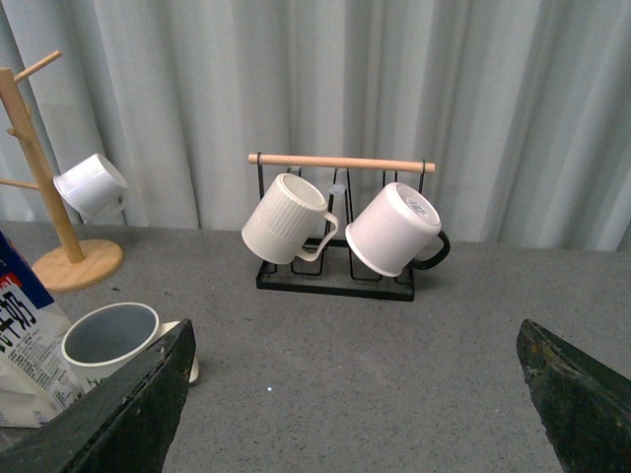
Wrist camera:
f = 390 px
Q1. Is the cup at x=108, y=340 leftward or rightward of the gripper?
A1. To line up with the cup at x=108, y=340, the gripper must shift left.

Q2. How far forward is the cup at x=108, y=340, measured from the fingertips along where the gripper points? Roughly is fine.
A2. The axial distance from the jaws to the cup at x=108, y=340 is 21 cm.

